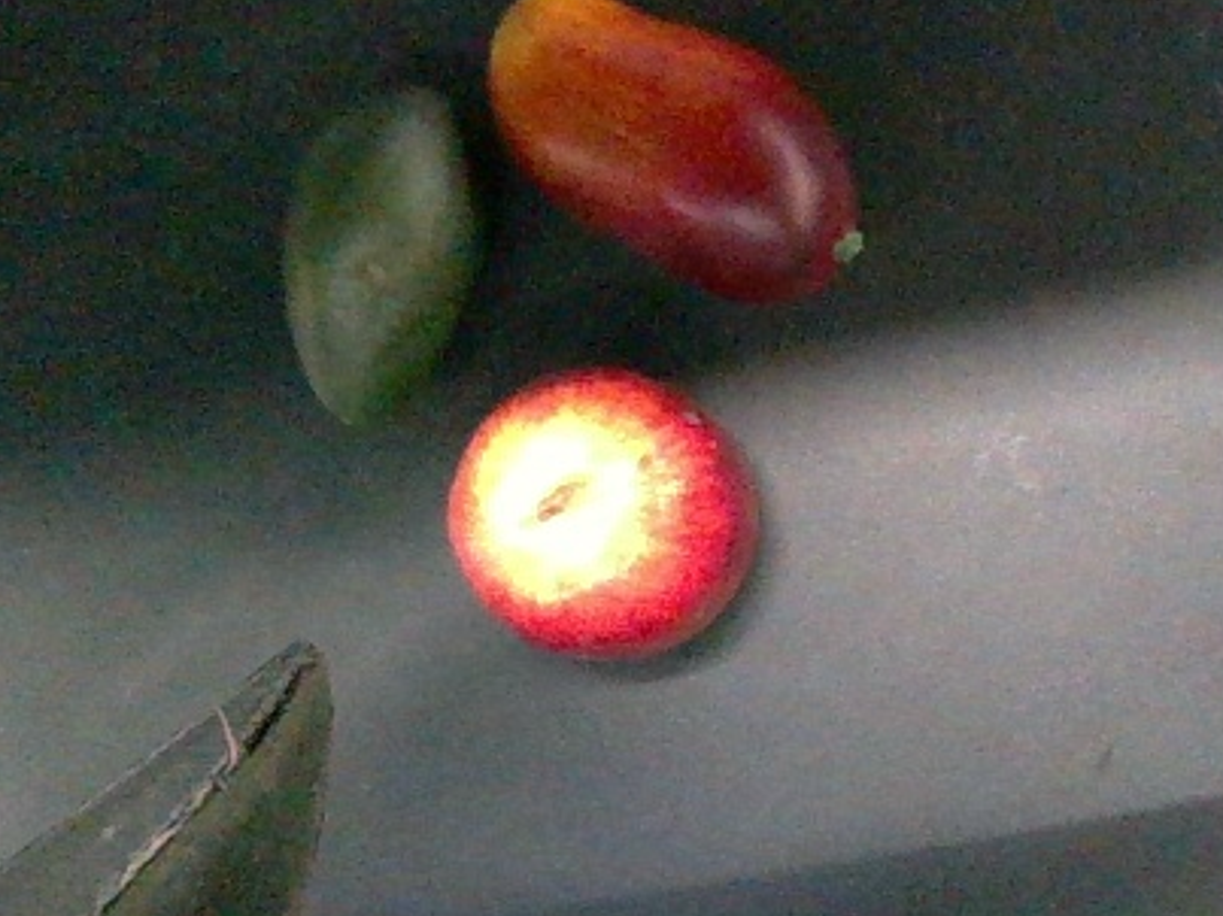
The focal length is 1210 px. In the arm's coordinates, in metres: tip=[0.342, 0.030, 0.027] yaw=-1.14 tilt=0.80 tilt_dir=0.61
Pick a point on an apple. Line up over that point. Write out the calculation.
Apple: at (599, 501)
Going straight down, the gripper lands at: (911, 734)
Offset right in the picture: about -0.071 m
Offset up in the picture: about 0.052 m
Picture right, in the arm's axes = (cos(yaw), sin(yaw)) = (cos(-1.14), sin(-1.14)) = (0.418, -0.909)
Picture up, in the arm's axes = (-sin(yaw), cos(yaw)) = (0.909, 0.418)
Move = offset right * picture right + offset up * picture up = -0.071 * (0.418, -0.909) + 0.052 * (0.909, 0.418) = (0.018, 0.086) m
Target = tip + move = (0.342, 0.030) + (0.018, 0.086) = (0.360, 0.116) m
Length of the move = sqrt(0.018^2 + 0.086^2) = 0.088 m
Lined up to begin with (within 0.02 m)? 0.088 >= 0.02, so no
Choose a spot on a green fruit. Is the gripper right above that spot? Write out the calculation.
Green fruit: at (383, 213)
Going straight down, the gripper lands at: (911, 734)
Offset right in the picture: about -0.137 m
Offset up in the picture: about 0.136 m
Picture right, in the arm's axes = (cos(yaw), sin(yaw)) = (cos(-1.14), sin(-1.14)) = (0.418, -0.909)
Picture up, in the arm's axes = (-sin(yaw), cos(yaw)) = (0.909, 0.418)
Move = offset right * picture right + offset up * picture up = -0.137 * (0.418, -0.909) + 0.136 * (0.909, 0.418) = (0.066, 0.181) m
Target = tip + move = (0.342, 0.030) + (0.066, 0.181) = (0.408, 0.211) m
Length of the move = sqrt(0.066^2 + 0.181^2) = 0.193 m
Lined up (within 0.02 m)? 0.193 >= 0.02, so no
